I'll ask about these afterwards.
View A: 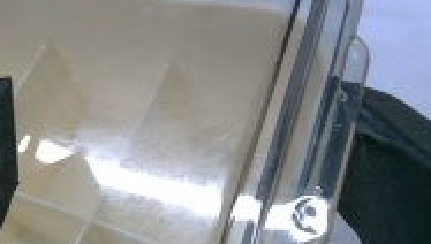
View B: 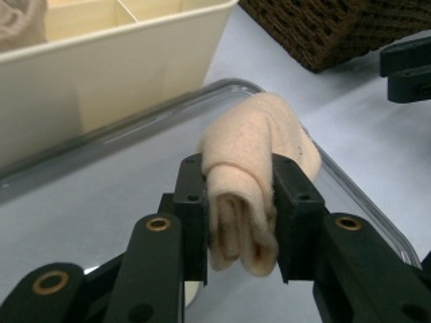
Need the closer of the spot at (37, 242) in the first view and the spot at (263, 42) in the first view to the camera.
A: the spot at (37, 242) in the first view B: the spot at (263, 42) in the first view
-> B
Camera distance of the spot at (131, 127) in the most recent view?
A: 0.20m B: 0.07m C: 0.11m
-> A
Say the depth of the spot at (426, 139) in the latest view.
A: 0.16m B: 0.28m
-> B
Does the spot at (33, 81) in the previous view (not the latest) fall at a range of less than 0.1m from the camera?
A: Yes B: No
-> B
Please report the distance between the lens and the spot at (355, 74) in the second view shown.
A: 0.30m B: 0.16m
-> A
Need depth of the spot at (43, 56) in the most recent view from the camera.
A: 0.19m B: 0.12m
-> B
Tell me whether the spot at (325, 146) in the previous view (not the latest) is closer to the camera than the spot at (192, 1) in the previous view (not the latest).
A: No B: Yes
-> B
